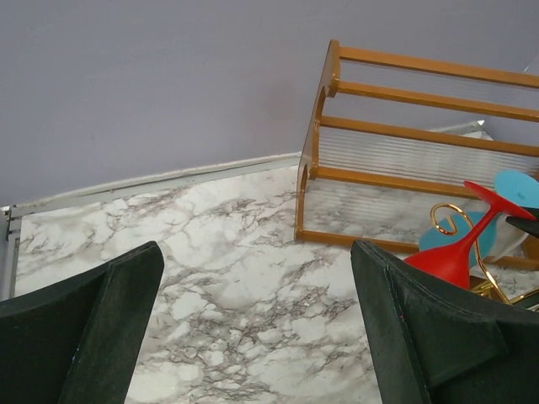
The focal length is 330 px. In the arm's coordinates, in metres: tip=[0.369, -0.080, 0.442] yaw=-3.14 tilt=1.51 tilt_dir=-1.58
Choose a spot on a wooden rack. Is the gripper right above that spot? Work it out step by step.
Wooden rack: pixel (312, 170)
Going straight down, the gripper lands at: (237, 387)
Offset right in the image ~ 0.099 m
Offset up in the image ~ 0.284 m
Image right, in the arm's axes = (cos(yaw), sin(yaw)) = (cos(-3.14), sin(-3.14)) = (-1.000, -0.002)
Image up, in the arm's axes = (-sin(yaw), cos(yaw)) = (0.002, -1.000)
Move = offset right * image right + offset up * image up = 0.099 * (-1.000, -0.002) + 0.284 * (0.002, -1.000) = (-0.098, -0.284) m
Target = tip + move = (0.369, -0.080) + (-0.098, -0.284) = (0.271, -0.364) m
Length of the move = sqrt((-0.098)**2 + (-0.284)**2) = 0.300 m
Lined up (within 0.02 m)? 0.300 >= 0.02, so no
